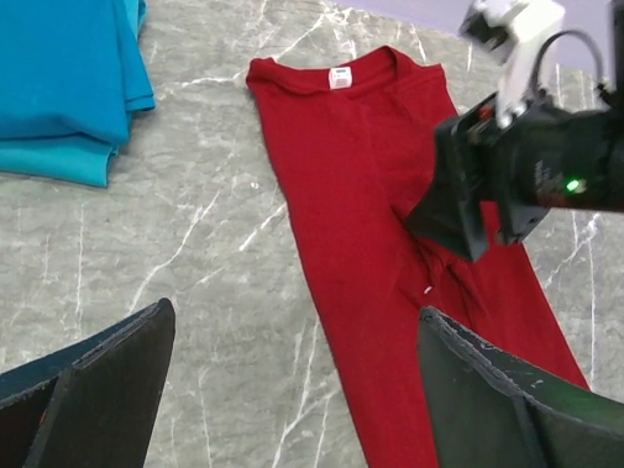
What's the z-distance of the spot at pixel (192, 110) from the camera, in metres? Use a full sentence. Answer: The spot at pixel (192, 110) has a depth from the camera of 0.45m.
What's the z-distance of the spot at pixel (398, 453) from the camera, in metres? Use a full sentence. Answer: The spot at pixel (398, 453) has a depth from the camera of 0.37m.
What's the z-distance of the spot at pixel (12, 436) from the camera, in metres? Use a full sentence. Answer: The spot at pixel (12, 436) has a depth from the camera of 0.07m.
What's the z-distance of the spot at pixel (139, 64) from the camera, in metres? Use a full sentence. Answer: The spot at pixel (139, 64) has a depth from the camera of 0.42m.
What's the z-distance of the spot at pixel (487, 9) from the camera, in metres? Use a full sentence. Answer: The spot at pixel (487, 9) has a depth from the camera of 0.28m.
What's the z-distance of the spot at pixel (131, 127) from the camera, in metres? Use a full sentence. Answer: The spot at pixel (131, 127) has a depth from the camera of 0.42m.
